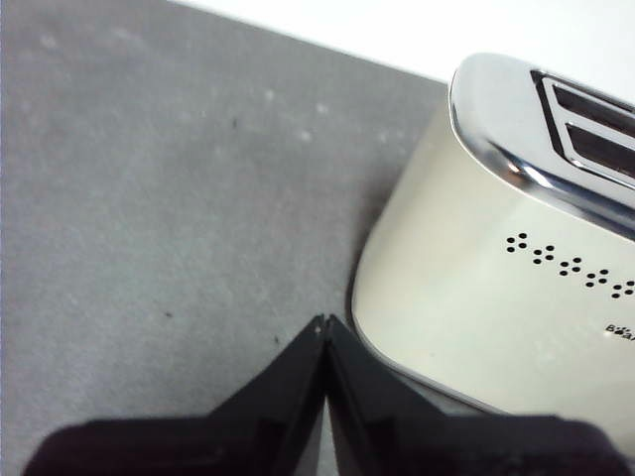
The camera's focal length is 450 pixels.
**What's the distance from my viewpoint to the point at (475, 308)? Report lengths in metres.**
0.241m.

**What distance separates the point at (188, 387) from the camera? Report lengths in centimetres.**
27.0cm.

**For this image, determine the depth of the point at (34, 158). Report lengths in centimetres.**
35.8cm.

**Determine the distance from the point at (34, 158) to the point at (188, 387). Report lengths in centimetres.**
23.0cm.

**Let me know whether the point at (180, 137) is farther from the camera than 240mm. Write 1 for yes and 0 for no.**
1

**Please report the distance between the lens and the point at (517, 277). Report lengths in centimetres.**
22.0cm.

